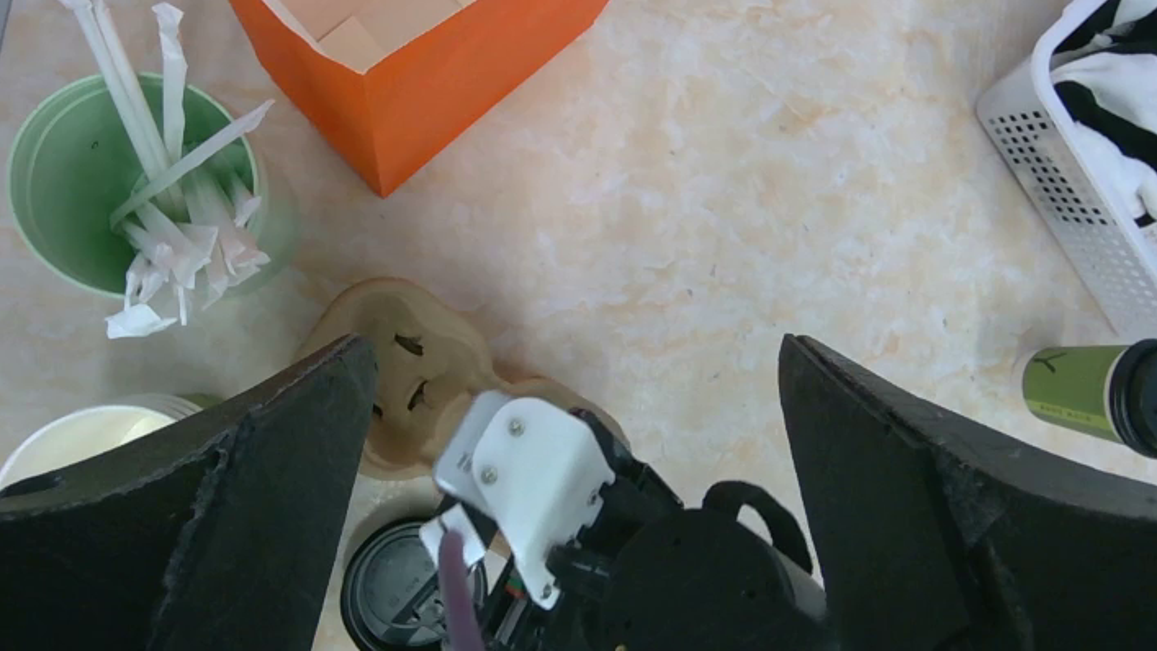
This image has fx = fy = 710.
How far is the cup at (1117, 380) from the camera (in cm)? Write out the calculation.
Real size ≈ 7.3 cm
Edges: (1114, 346), (1123, 443)
Size in the image = √((1123 − 1114)² + (443 − 346)²) = 97 px
Distance = focal length × real size / size in the image = 710 × 7.3 / 97 = 53.4 cm
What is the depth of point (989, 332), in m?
0.623
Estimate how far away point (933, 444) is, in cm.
8.7
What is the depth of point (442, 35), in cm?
26.1
